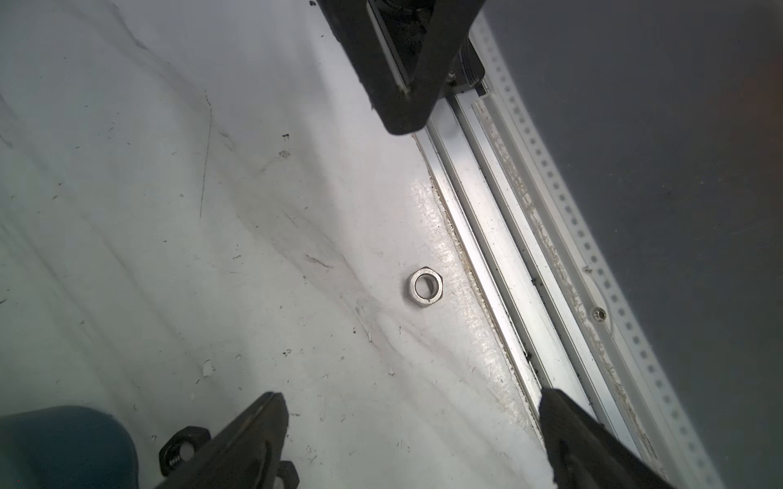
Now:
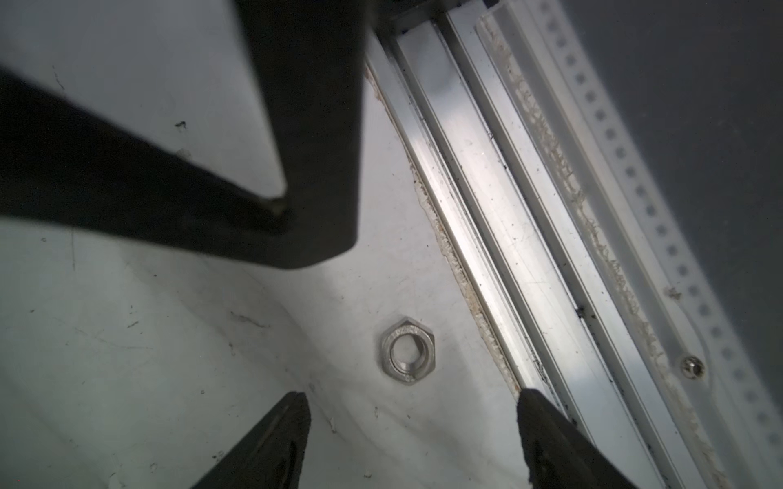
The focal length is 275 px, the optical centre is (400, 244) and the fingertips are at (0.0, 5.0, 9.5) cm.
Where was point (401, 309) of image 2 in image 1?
[420, 264]
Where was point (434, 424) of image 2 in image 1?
[438, 341]
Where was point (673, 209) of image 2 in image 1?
[586, 221]
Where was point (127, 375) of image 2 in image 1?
[228, 290]
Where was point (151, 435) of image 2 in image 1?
[239, 334]
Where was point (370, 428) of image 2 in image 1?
[395, 340]
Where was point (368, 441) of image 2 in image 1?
[393, 349]
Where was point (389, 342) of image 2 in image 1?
[412, 283]
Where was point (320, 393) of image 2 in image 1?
[363, 314]
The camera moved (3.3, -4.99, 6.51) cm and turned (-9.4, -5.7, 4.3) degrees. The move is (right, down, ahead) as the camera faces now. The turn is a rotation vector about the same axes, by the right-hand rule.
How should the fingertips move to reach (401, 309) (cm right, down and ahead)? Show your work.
Match in image 1: (420, 264)
Lens distortion: small
Corrected for the turn = (420, 264) rotated by (9.4, 5.7, -4.3) degrees = (448, 216)
Parallax in y = 216 - 309 = -93 px
Pixels from centre = 216 - 244 = -28 px
Depth = (focal length * move down - pixels from centre * move ahead) / parallax = (275 * (-4.99) - (-28) * 6.51) / (-93) = (-1372.25 - (-182.28)) / (-93) = -1189.97 / (-93) = 12.8 cm
Right of the camera ~ 0.1 cm
Down from the camera ~ 2.8 cm
From the fingertips = (right, down, depth) - fingertips = (0.1, 2.8, 12.8) - (0.0, 5.0, 9.5) = (0.1, -2.2, 3.3) cm
Would the fingertips close on that exact spot? no
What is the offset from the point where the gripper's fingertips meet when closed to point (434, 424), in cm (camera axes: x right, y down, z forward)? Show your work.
Match in image 1: (438, 341)
Lens distortion: small
Corrected for the turn = (438, 341) rotated by (9.4, 5.7, -4.3) degrees = (470, 290)
Parallax in y = 290 - 424 = -134 px
Pixels from centre = 290 - 244 = 46 px
Depth = (focal length * move down - pixels from centre * move ahead) / parallax = (275 * (-4.99) - 46 * 6.51) / (-134) = (-1372.25 - 299.46) / (-134) = -1671.71 / (-134) = 12.5 cm
Right of the camera ~ 1.5 cm
Down from the camera ~ 7.7 cm
From the fingertips = (right, down, depth) - fingertips = (1.5, 7.7, 12.5) - (0.0, 5.0, 9.5) = (1.5, 2.7, 3.0) cm
Would the fingertips close on that exact spot? no
